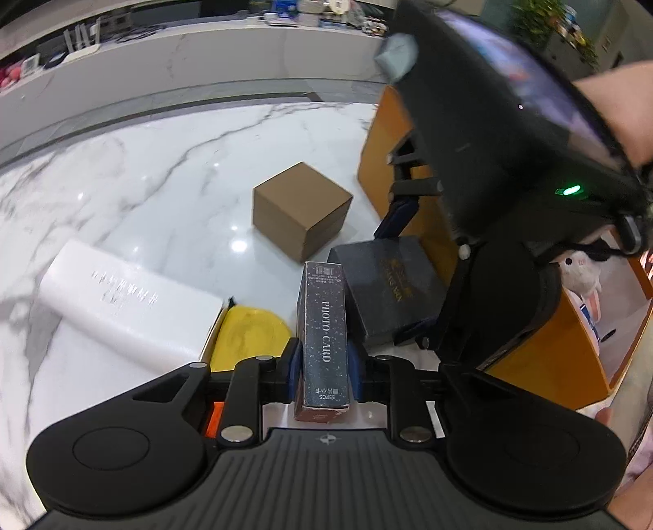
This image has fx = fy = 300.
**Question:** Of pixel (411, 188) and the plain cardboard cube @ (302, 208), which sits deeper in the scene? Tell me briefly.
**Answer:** The plain cardboard cube @ (302, 208) is deeper.

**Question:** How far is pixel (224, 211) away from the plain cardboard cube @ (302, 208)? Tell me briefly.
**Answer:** Roughly 8.5 centimetres in a straight line.

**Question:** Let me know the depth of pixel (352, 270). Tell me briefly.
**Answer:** Estimated at 20.7 centimetres.

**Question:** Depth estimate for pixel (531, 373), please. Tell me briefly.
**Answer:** Looks like 15.3 centimetres.

